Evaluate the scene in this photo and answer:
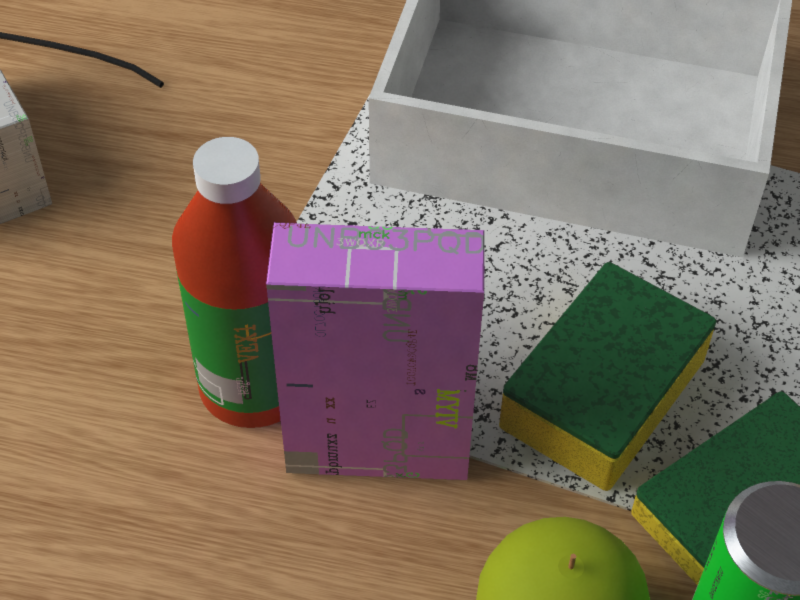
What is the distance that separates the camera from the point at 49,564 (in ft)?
2.356

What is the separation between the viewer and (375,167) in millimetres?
865

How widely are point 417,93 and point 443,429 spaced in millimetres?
294

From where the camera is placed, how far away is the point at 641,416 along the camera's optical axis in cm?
72.7

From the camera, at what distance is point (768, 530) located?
583 mm

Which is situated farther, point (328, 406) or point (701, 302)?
point (701, 302)

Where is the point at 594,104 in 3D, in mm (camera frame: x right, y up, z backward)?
(127, 128, -919)

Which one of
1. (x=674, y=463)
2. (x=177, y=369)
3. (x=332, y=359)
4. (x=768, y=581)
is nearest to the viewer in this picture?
(x=768, y=581)

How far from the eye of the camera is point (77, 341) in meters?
0.804

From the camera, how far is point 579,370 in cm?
74.4

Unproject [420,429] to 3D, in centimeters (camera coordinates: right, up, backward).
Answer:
(1.0, -6.5, -71.0)

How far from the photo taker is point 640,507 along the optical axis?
2.366ft

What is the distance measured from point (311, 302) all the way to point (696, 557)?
234 mm

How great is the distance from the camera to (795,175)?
2.906 feet

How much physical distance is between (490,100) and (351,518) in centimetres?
31.8

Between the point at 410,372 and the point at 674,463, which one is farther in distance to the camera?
the point at 674,463

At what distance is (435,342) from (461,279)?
41mm

